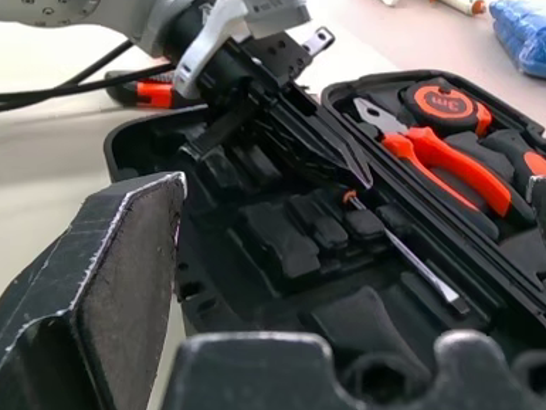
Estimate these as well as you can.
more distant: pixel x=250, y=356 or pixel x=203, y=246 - pixel x=203, y=246
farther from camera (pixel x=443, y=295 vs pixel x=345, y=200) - pixel x=345, y=200
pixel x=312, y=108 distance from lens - 32 cm
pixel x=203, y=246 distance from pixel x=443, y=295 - 12 cm
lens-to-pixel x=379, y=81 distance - 42 cm
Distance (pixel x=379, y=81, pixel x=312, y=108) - 12 cm
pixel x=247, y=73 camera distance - 30 cm
